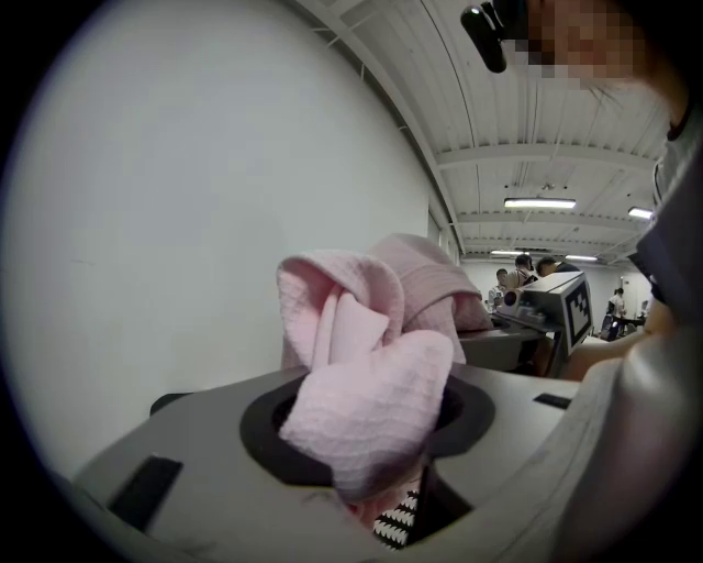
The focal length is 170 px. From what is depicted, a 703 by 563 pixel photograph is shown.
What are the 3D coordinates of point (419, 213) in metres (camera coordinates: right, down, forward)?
(0.772, -0.824, 1.918)

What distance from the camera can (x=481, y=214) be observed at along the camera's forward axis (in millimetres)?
3099

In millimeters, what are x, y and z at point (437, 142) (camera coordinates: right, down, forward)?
(1043, -1784, 1655)

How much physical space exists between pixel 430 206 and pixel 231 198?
10.255 feet

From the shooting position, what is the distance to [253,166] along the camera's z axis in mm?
515

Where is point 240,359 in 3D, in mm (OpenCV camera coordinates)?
(-446, 302, 518)

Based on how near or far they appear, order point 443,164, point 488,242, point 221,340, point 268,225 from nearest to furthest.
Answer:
point 221,340 → point 268,225 → point 443,164 → point 488,242

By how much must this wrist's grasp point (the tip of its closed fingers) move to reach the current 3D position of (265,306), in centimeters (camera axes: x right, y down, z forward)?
(-37.4, 5.2, 49.6)

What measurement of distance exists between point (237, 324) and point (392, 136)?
6.492 feet

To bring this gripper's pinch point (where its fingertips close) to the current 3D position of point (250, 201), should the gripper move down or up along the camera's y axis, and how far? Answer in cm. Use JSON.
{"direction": "up", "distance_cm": 35.2}

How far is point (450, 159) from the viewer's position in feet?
5.66

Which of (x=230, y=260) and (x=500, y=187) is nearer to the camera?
(x=230, y=260)

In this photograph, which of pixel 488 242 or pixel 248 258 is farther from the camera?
pixel 488 242

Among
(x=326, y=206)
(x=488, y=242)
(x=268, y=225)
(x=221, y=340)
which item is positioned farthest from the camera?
(x=488, y=242)

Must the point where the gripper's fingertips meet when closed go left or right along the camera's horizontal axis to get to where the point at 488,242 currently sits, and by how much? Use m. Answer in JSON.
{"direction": "right", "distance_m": 3.655}

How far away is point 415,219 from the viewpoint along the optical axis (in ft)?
6.01

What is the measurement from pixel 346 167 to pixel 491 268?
511.1 centimetres

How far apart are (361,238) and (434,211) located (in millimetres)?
2638

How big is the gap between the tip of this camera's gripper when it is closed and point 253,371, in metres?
0.69

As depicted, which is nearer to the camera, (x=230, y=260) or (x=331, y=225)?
(x=230, y=260)

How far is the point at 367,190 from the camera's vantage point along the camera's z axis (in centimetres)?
108.8

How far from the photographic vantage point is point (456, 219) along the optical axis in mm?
3336

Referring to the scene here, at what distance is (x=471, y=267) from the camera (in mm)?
4418

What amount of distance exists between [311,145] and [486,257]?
5297mm

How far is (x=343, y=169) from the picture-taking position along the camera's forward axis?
35.02 inches

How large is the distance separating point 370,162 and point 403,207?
614mm

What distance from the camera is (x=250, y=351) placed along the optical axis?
0.55 meters
